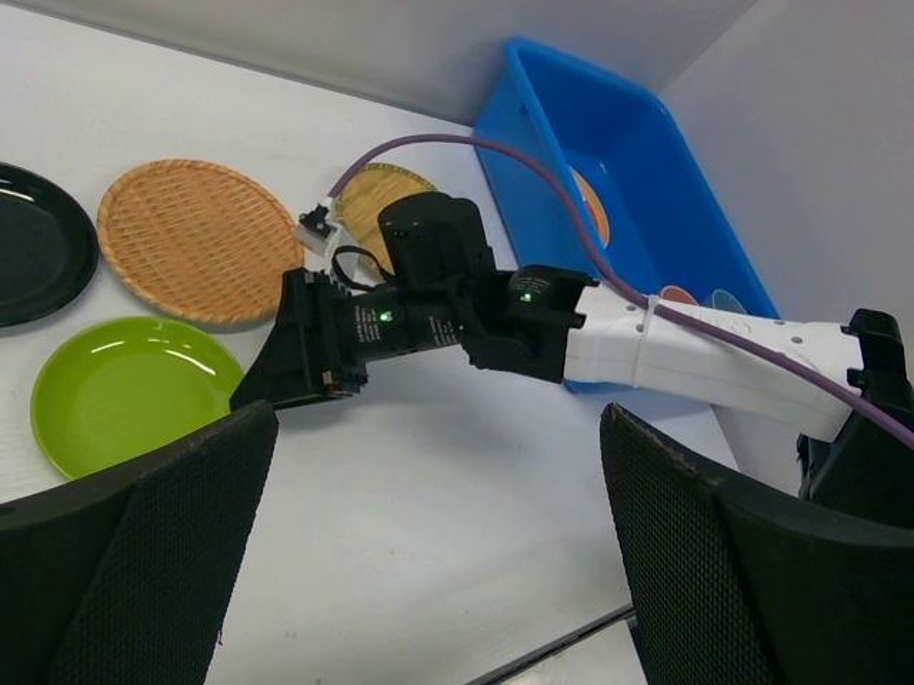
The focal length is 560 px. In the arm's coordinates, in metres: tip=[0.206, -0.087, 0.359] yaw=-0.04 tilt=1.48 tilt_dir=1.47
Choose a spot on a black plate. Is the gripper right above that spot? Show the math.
Black plate: pixel (49, 243)
Where the gripper would land: (189, 594)
Gap right in the picture ≈ -0.169 m
Gap up in the picture ≈ 0.241 m
Picture right, in the arm's axes = (cos(yaw), sin(yaw)) = (cos(-0.04), sin(-0.04)) = (0.999, -0.040)
Picture up, in the arm's axes = (-sin(yaw), cos(yaw)) = (0.040, 0.999)
Move = gap right × picture right + gap up × picture up = -0.169 × (0.999, -0.040) + 0.241 × (0.040, 0.999) = (-0.159, 0.248) m
New position = tip + move = (0.206, -0.087) + (-0.159, 0.248) = (0.047, 0.161) m
Distance to move = √((-0.159)² + 0.248²) = 0.295 m
Lined up (within 0.02 m)? 0.295 ≥ 0.02, so no
